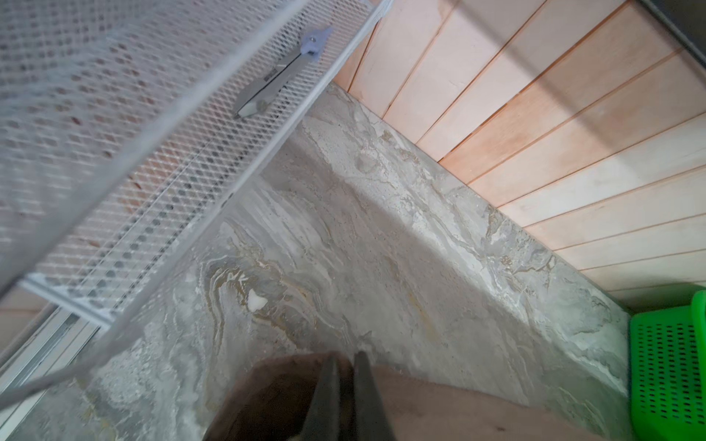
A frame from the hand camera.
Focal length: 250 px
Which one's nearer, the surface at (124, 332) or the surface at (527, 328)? the surface at (124, 332)
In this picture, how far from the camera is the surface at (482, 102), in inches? about 12.7 inches
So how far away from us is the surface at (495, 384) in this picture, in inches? about 12.9 inches
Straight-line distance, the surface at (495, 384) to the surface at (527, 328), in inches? about 4.0 inches
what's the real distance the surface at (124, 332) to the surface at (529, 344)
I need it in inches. about 19.6 inches
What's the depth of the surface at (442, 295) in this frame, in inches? about 13.3 inches
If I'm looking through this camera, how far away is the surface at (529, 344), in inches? about 14.3 inches
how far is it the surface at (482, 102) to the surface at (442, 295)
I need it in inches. about 9.6 inches
